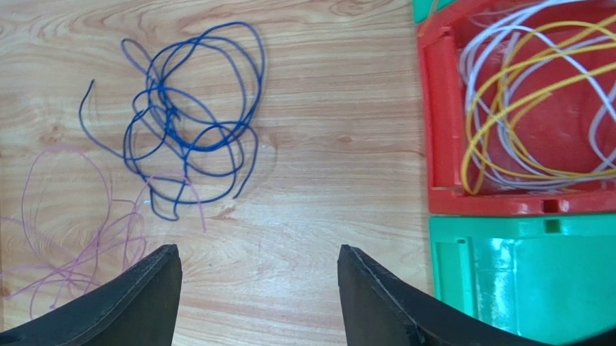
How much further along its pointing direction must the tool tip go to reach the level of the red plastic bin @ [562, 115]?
Approximately 13.6 cm
